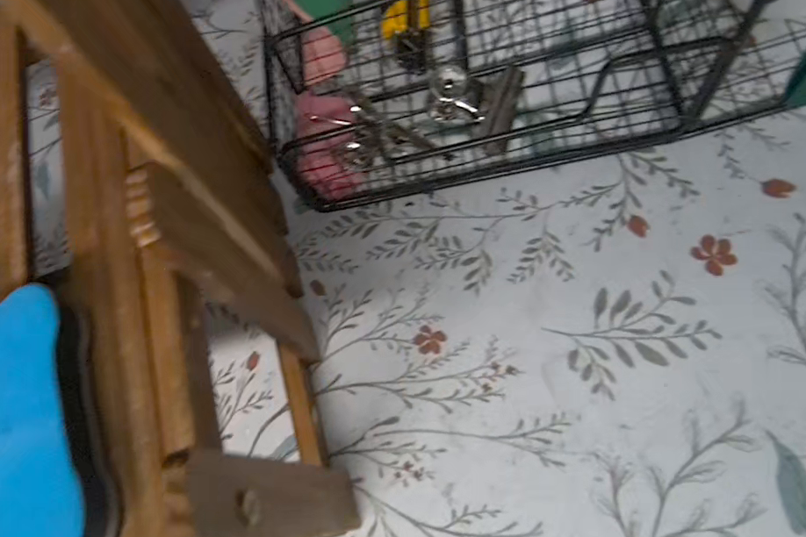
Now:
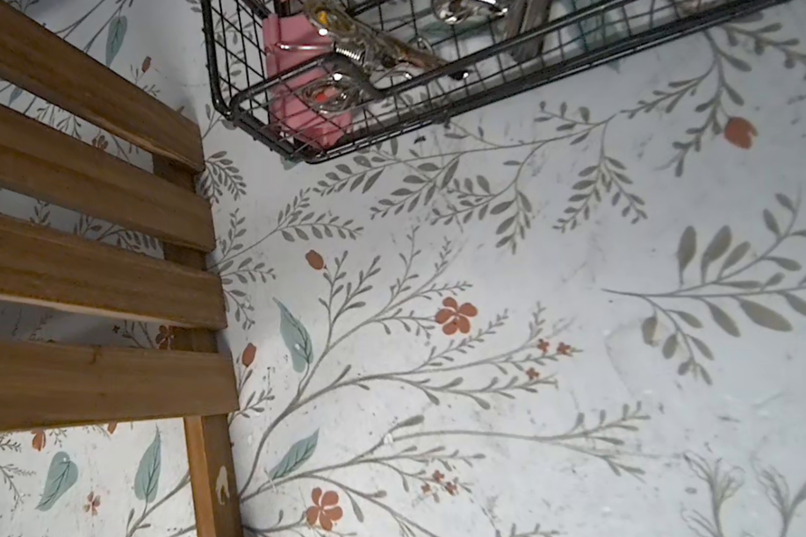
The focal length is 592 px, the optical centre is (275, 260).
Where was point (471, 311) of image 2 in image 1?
[442, 338]
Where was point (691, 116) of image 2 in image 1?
[606, 211]
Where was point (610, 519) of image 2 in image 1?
[539, 501]
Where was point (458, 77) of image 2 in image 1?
[444, 159]
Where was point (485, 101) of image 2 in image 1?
[461, 181]
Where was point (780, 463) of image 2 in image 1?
[659, 460]
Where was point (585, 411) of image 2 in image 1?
[524, 417]
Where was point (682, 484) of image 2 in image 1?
[592, 474]
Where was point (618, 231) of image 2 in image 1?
[553, 286]
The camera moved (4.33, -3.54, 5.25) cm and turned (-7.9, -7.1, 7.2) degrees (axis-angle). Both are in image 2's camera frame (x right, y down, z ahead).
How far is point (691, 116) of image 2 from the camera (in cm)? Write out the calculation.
In image 1: (606, 211)
Lens distortion: small, but non-square pixels can throw off triangulation
Estimated depth: about 20.5 cm
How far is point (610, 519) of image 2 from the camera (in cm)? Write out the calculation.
In image 1: (539, 501)
Lens distortion: small, but non-square pixels can throw off triangulation
Estimated depth: about 19.7 cm
